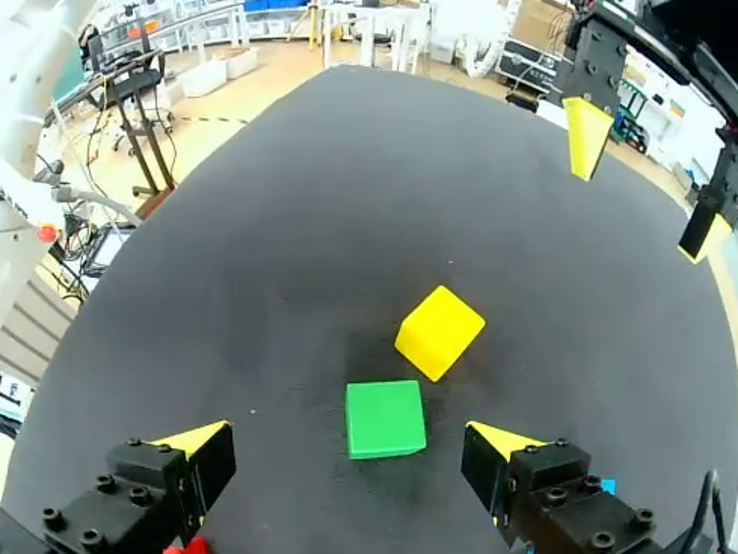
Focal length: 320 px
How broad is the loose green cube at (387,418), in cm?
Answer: around 3.0cm
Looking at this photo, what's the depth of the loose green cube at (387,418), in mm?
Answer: around 120mm
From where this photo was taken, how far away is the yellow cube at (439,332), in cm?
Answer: around 14.0cm
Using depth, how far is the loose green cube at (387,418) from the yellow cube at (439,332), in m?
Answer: around 0.046m
